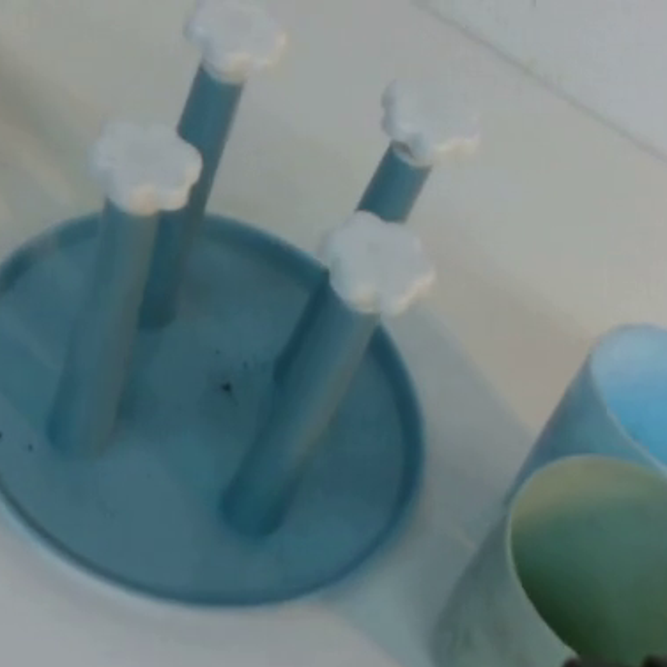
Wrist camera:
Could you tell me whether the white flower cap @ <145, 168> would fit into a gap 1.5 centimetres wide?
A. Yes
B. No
B
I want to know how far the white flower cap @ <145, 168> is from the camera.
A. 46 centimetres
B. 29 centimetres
B
